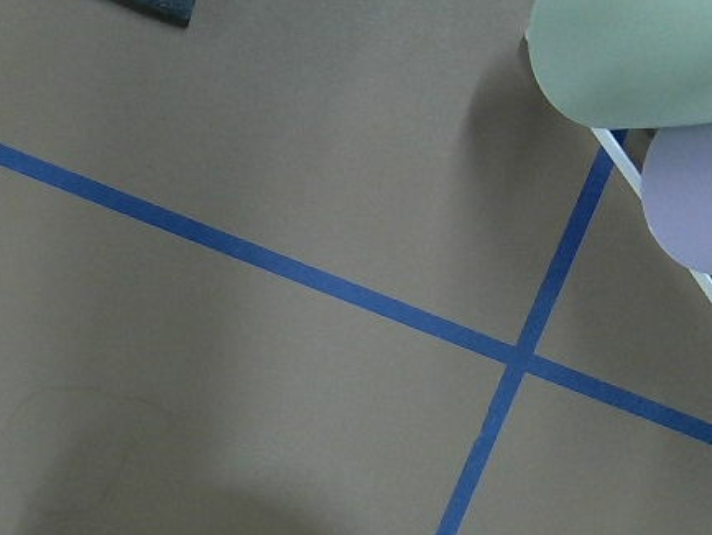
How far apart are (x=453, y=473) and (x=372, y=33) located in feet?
0.73

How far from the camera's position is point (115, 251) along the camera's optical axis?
1.216ft

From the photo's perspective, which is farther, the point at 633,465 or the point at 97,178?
the point at 633,465

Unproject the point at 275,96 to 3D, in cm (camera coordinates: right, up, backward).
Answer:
(-3.9, 8.3, -37.2)

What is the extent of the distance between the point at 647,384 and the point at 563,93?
166mm

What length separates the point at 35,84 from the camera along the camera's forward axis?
364 mm

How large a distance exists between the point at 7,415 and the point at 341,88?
23.2 cm

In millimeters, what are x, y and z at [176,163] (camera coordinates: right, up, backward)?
(-88, 51, -371)

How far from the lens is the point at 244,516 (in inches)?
14.98

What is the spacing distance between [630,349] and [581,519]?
91 millimetres

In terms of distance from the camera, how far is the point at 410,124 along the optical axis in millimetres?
377

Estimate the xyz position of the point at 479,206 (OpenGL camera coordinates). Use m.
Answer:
(0.061, 0.030, -0.381)

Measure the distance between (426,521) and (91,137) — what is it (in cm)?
25.5

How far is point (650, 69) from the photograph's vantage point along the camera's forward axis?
0.856ft

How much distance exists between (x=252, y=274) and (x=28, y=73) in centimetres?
14.5

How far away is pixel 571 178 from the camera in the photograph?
38.3 centimetres

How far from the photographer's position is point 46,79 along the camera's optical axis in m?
0.36

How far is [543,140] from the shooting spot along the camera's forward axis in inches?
15.03

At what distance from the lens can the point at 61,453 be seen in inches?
14.69
